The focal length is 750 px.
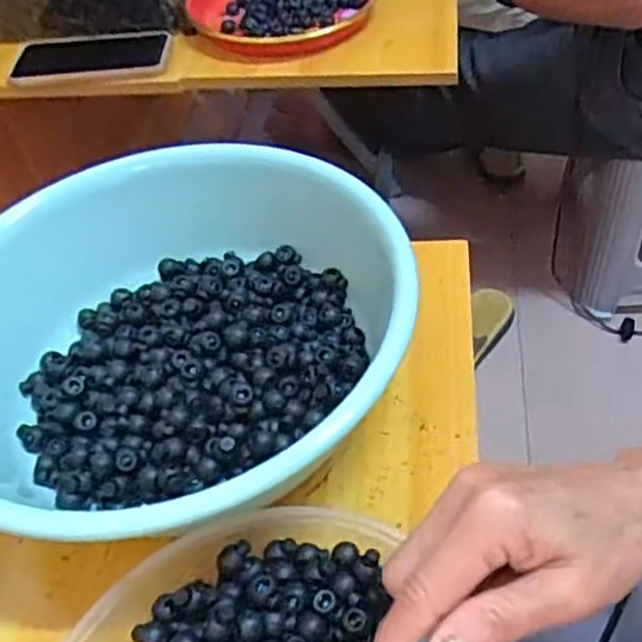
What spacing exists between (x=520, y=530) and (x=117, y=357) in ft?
1.140

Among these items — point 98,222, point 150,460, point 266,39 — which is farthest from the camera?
point 266,39

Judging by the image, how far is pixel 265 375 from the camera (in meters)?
0.491

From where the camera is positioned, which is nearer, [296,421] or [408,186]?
[296,421]

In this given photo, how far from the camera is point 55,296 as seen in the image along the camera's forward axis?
0.568 metres

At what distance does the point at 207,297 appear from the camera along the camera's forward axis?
0.556m

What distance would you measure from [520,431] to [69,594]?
2.490 ft

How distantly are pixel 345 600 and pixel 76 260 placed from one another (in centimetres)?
31.1

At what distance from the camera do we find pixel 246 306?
1.758 feet

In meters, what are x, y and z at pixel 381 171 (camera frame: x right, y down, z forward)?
(0.114, -0.278, 1.384)

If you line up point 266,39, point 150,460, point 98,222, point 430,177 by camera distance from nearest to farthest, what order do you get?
point 150,460 < point 98,222 < point 266,39 < point 430,177

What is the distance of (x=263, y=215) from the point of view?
0.571 meters

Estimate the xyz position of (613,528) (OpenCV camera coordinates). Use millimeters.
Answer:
(109, 77, 268)

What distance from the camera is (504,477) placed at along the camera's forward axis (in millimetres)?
280

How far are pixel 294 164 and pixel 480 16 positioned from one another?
1.303 meters

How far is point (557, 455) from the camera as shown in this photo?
1.070 m

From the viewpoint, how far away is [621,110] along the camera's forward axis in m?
0.922

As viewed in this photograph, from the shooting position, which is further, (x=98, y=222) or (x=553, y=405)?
(x=553, y=405)

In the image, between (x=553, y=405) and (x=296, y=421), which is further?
(x=553, y=405)

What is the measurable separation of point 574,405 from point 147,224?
75.4 centimetres

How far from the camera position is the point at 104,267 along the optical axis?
57.9 cm

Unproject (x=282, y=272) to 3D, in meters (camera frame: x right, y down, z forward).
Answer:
(-0.027, -0.036, 0.572)

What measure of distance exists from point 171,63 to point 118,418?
0.480 m
